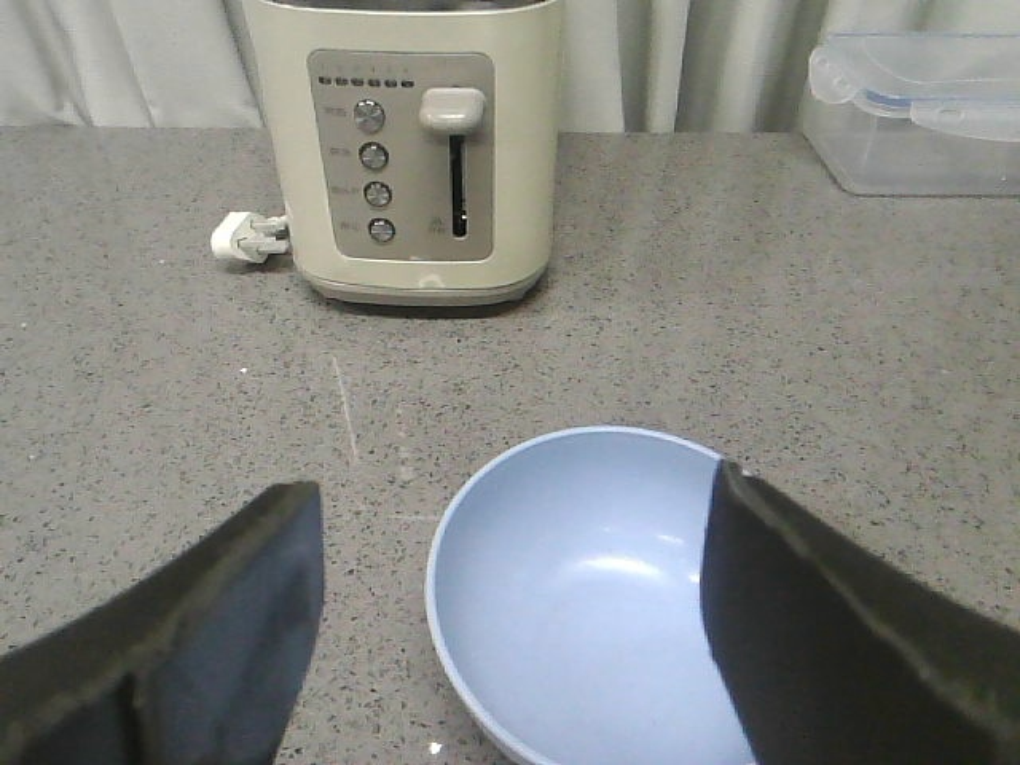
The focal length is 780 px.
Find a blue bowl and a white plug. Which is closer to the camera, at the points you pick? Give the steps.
Blue bowl: pixel (564, 561), depth: about 31.3 cm
White plug: pixel (246, 238), depth: about 46.9 cm
Depths: 31.3 < 46.9
Answer: blue bowl
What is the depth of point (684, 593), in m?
0.31
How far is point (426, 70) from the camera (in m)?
0.35
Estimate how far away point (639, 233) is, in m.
0.53
